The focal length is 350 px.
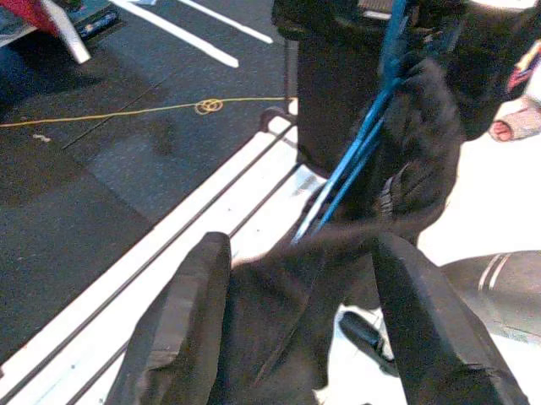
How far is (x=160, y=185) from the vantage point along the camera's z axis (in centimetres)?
103.3

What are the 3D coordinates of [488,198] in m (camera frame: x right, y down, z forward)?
(0.669, -0.012, 1.061)

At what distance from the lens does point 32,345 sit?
0.808 m

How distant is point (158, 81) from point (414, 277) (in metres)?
1.356

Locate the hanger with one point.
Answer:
(354,160)

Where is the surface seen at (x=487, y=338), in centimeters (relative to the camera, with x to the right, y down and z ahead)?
(4.1, 2.6, 6.5)

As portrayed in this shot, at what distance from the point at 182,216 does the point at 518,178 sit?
1070mm

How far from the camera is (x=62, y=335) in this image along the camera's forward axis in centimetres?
82.3

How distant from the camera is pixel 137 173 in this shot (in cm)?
105.4

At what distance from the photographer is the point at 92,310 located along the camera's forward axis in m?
0.855

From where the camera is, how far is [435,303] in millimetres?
71

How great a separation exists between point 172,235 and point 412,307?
0.936 meters

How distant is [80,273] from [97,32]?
1.046 m

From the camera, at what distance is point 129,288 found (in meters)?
0.885

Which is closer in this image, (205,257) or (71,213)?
(205,257)

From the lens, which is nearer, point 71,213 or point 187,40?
point 71,213

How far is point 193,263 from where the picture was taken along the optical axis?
0.082 metres

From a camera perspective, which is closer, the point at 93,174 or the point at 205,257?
the point at 205,257
